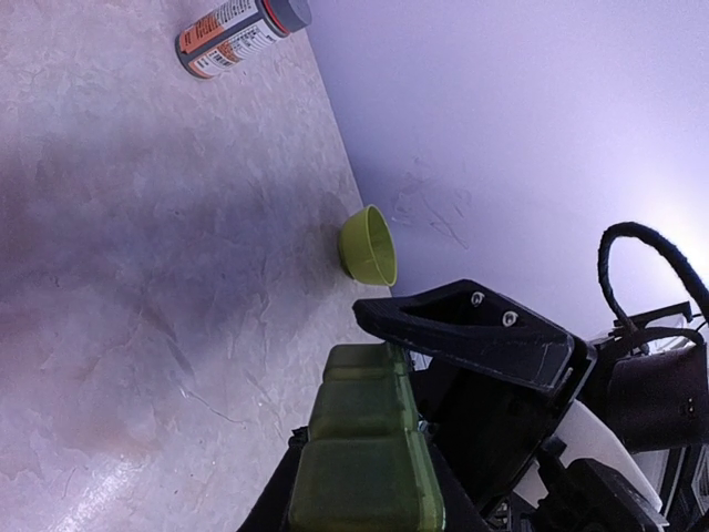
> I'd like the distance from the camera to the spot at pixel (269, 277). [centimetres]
The depth is 34.9 centimetres.
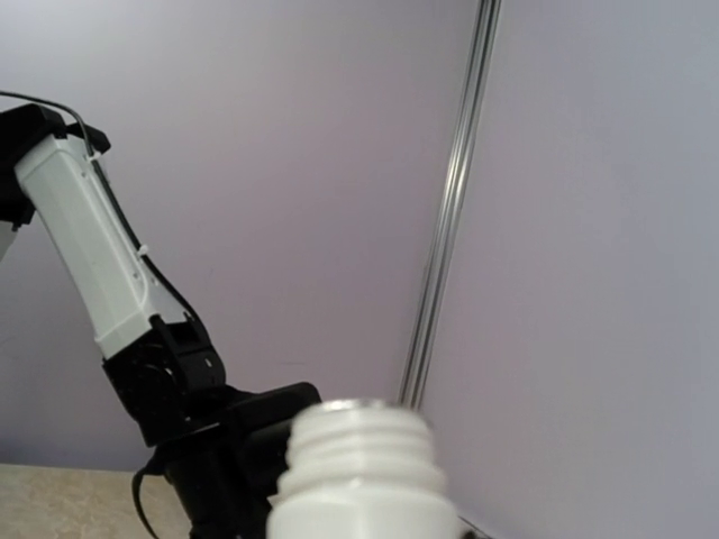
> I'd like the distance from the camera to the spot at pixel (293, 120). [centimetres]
The depth is 89.3 centimetres.
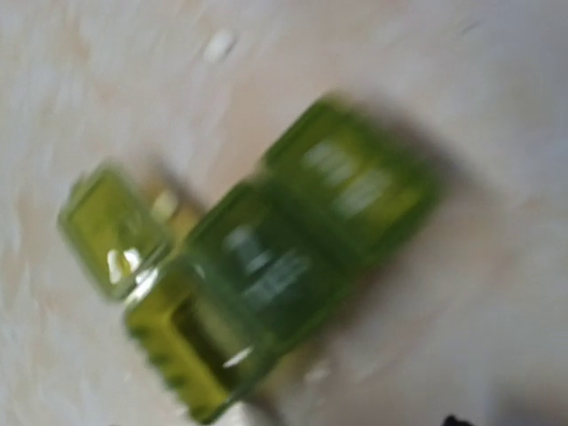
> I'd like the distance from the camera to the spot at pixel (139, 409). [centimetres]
The depth is 13.6 centimetres.
